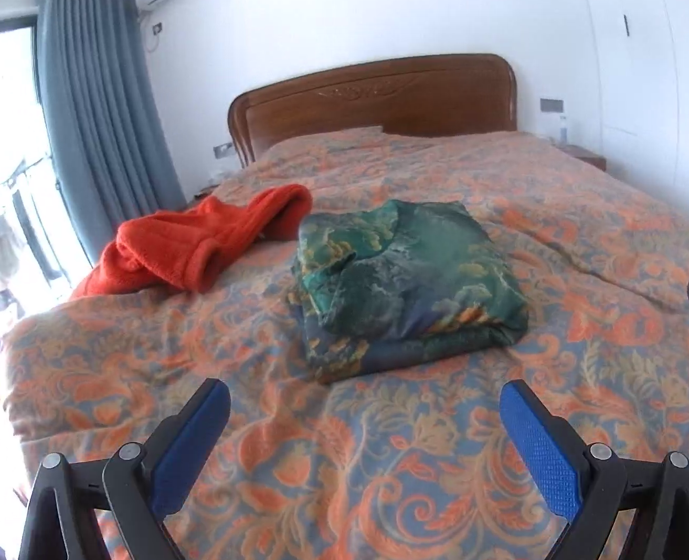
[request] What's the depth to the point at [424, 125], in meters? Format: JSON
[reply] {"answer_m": 1.59}
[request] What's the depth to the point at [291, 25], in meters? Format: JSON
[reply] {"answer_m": 1.42}
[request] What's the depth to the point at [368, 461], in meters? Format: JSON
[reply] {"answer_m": 0.22}
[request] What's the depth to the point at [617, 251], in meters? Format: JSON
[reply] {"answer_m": 0.41}
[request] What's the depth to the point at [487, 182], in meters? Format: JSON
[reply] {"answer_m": 0.86}
